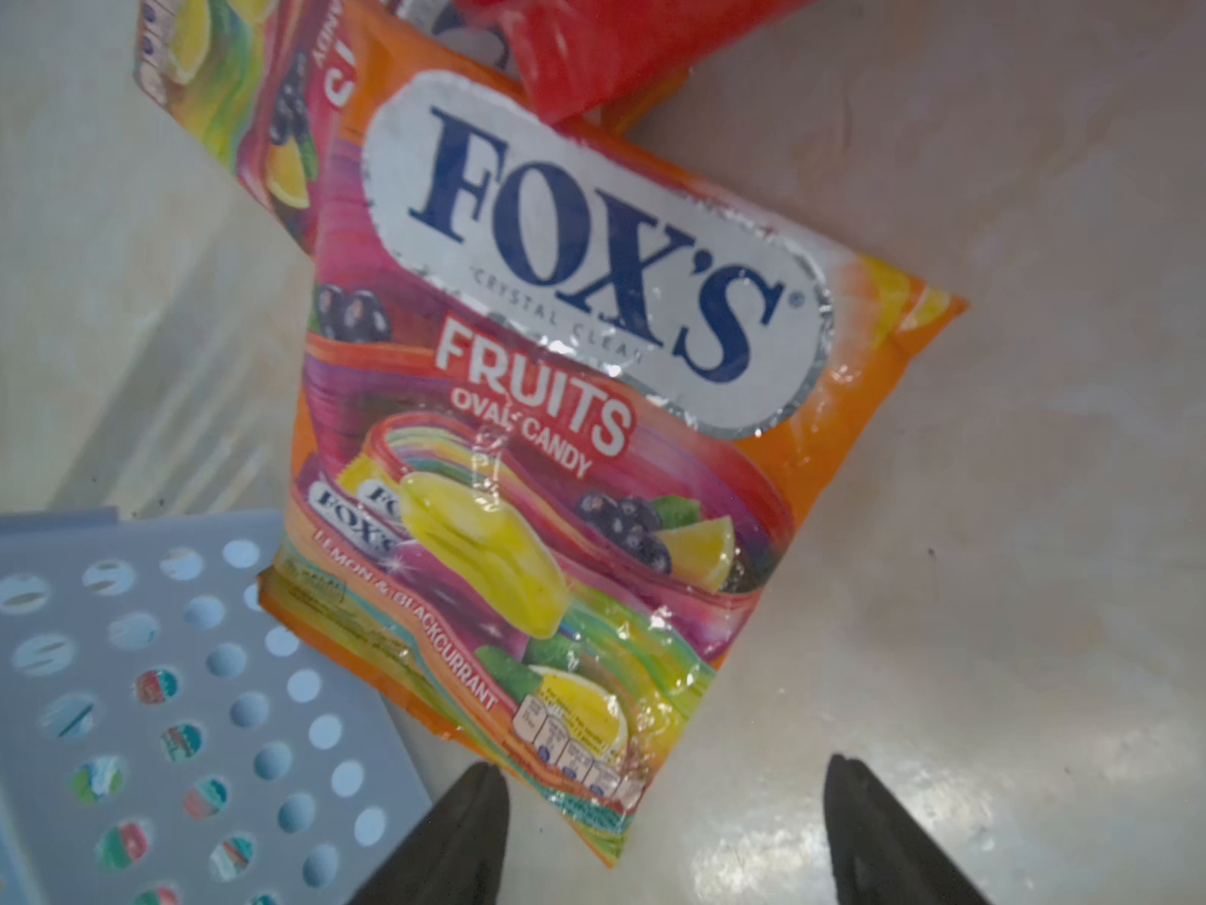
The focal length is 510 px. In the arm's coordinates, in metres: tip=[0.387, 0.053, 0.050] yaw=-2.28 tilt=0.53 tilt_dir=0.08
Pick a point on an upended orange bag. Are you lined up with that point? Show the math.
Upended orange bag: pixel (604, 366)
Spot straight below the gripper: (727, 680)
Error right in the picture ≈ -0.014 m
Error up in the picture ≈ 0.070 m
Picture right, in the arm's axes = (cos(yaw), sin(yaw)) = (cos(-2.28), sin(-2.28)) = (-0.651, -0.759)
Picture up, in the arm's axes = (-sin(yaw), cos(yaw)) = (0.759, -0.651)
Move = error right * picture right + error up * picture up = -0.014 * (-0.651, -0.759) + 0.070 * (0.759, -0.651) = (0.062, -0.035) m
New position = tip + move = (0.387, 0.053) + (0.062, -0.035) = (0.449, 0.018) m
Length of the move = sqrt(0.062^2 + (-0.035)^2) = 0.071 m
Lined up (within 0.02 m)? 0.071 >= 0.02, so no
